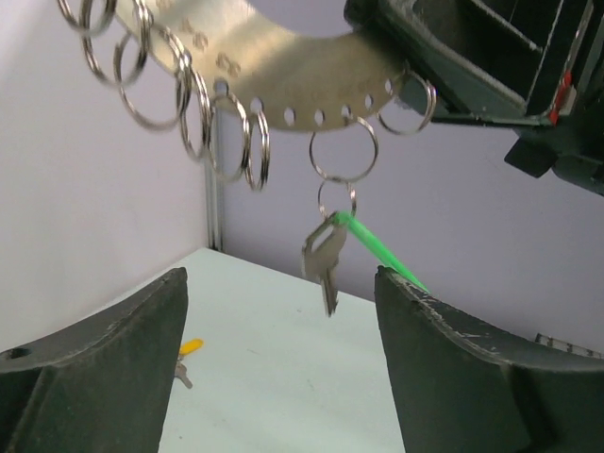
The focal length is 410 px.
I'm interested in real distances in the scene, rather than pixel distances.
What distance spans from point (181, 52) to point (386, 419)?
577mm

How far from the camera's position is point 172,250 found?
0.902 metres

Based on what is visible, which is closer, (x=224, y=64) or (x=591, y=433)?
(x=591, y=433)

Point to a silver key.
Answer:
(323,260)

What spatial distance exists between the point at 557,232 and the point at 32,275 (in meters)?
0.848

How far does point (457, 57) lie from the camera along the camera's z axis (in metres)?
0.137

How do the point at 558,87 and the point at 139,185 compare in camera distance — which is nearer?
the point at 558,87

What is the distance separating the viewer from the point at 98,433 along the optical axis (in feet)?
0.250

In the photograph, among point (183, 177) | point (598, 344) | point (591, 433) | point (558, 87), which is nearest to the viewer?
point (591, 433)

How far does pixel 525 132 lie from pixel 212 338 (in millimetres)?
585

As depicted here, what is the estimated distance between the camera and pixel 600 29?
171 millimetres

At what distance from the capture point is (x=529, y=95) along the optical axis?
0.521 feet

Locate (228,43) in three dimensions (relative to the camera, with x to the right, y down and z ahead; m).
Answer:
(-0.019, -0.046, 0.102)

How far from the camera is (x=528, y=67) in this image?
159 mm

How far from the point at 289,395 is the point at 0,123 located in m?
0.557

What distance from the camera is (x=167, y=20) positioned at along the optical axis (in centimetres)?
9.2

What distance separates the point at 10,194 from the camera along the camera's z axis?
568mm

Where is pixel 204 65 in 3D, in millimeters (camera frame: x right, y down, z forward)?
(-24, -39, 98)
